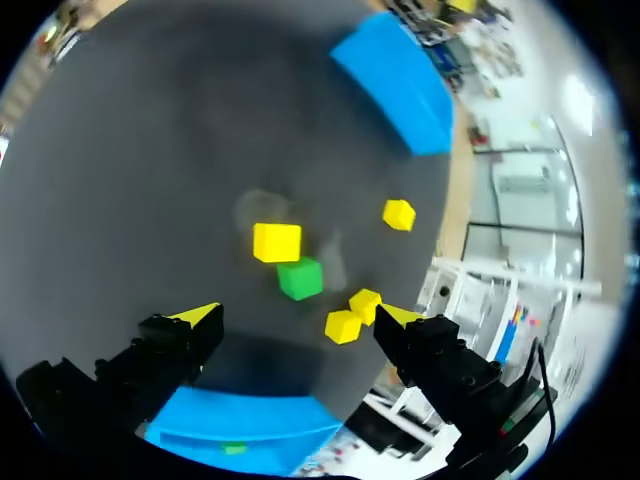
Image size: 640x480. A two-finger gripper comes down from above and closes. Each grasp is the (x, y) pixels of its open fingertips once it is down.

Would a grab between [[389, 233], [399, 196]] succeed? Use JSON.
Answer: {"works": true}

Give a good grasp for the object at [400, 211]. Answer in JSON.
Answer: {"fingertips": [[395, 237], [396, 193]]}

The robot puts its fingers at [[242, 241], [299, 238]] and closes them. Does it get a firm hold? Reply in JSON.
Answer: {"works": true}

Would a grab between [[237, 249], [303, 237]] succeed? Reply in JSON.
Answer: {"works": true}

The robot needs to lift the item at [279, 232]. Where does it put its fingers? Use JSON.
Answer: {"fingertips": [[237, 240], [304, 240]]}

